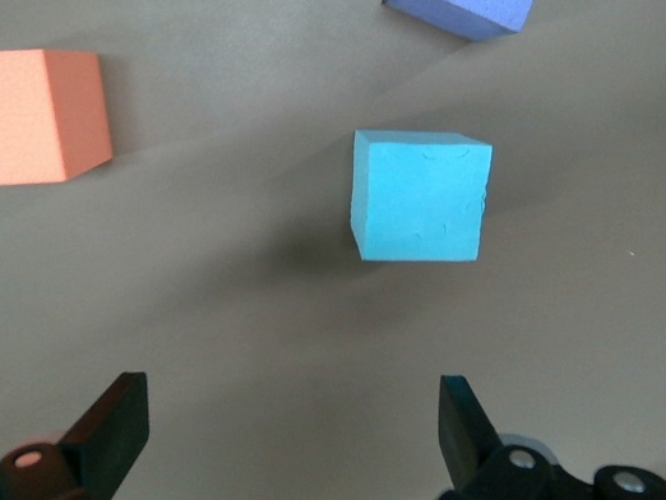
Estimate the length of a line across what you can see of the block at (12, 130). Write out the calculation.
True span: about 5.8 cm
Endpoints: (9, 51), (15, 184)
Apparent span = sqrt((15 - 9)^2 + (184 - 51)^2) = 133 px
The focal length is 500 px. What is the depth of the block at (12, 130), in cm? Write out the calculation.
Depth = focal length * true span / apparent span = 500 * 5.8 / 133 = 21.8 cm
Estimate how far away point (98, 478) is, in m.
0.117
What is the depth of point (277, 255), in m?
0.306
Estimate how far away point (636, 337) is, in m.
0.337
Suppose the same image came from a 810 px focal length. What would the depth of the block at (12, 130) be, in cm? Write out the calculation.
Depth = focal length * true span / apparent span = 810 * 5.8 / 133 = 35.3 cm
